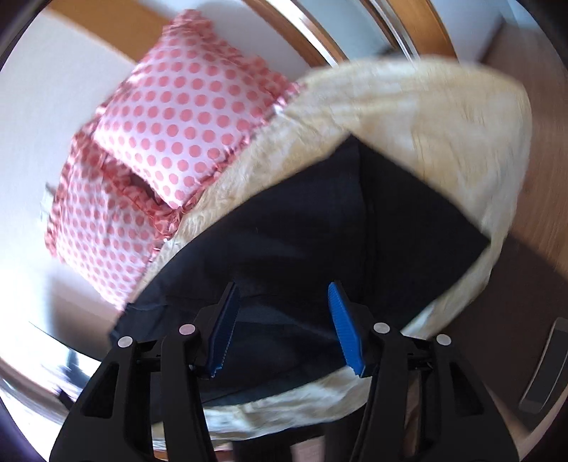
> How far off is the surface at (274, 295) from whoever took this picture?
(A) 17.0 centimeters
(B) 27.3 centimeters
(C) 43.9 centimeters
(A)
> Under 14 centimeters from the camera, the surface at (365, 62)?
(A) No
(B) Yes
(A)
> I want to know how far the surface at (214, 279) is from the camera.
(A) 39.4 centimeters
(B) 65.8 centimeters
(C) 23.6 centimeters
(C)
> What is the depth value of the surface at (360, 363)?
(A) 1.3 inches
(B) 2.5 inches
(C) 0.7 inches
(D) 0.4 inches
(B)
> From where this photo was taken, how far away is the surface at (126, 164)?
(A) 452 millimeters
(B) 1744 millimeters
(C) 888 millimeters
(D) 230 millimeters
(A)
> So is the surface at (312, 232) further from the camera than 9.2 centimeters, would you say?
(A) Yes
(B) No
(A)
